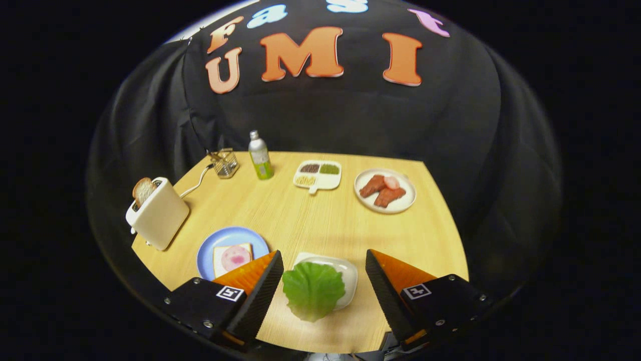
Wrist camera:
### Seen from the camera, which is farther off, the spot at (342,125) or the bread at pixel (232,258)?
Probably the spot at (342,125).

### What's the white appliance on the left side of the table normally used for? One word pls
Toasting

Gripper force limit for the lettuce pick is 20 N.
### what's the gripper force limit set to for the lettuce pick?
The gripper force limit is 20 N.

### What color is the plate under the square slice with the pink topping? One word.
Blue

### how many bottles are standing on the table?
There is one bottle on the table.

